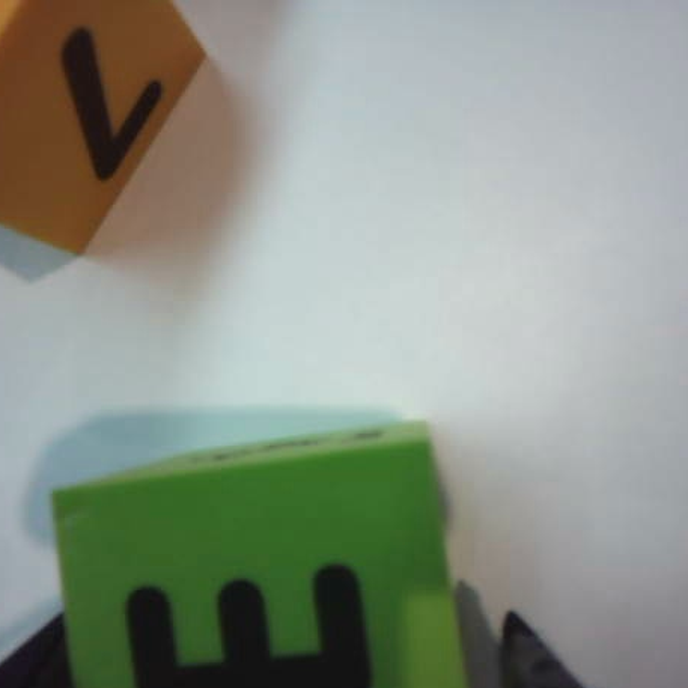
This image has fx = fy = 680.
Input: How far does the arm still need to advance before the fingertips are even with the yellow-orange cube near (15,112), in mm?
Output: Something like 46 mm.
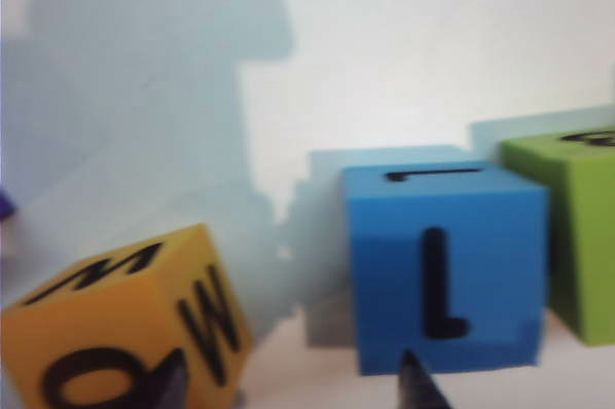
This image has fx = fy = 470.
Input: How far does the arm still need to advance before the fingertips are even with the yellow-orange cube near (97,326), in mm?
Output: Something like 26 mm.
